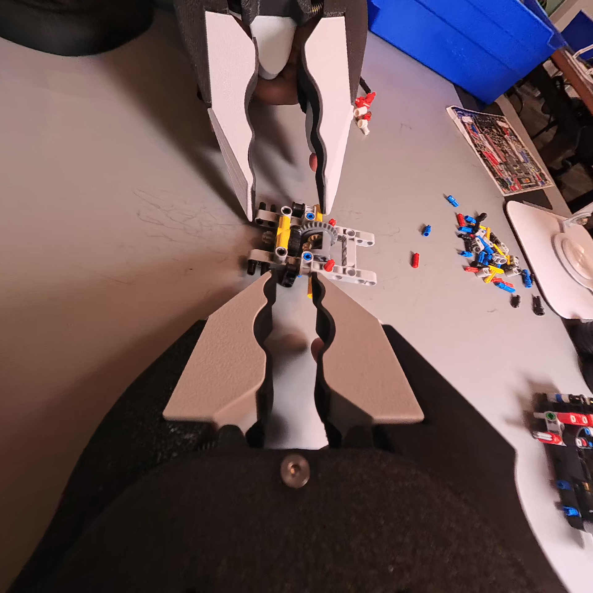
Between the white tray @ (552,256) and pixel (357,387), which is further from where the shot was taken? Answer: white tray @ (552,256)
Between the printed sheet @ (500,150) and the assembly @ (308,244), which is further from where the shot was taken? Answer: printed sheet
Between pixel (556,382) and pixel (342,81), which is further from where the shot was taken? Answer: pixel (556,382)
Between pixel (558,104) and pixel (459,334), which is further from where the shot was taken? Answer: pixel (558,104)
Between pixel (209,344) and pixel (416,109), which is further from where the shot was taken? Answer: pixel (416,109)
How far do you reckon the printed sheet @ (500,150) is from pixel (342,81), in cm? Answer: 41.4
If I drew a straight line from the white tray @ (552,256) to the assembly @ (308,244), how long would it be, in cm? Answer: 37.2
how far pixel (416,109) from pixel (459,334)
Measure in cm. Answer: 31.6
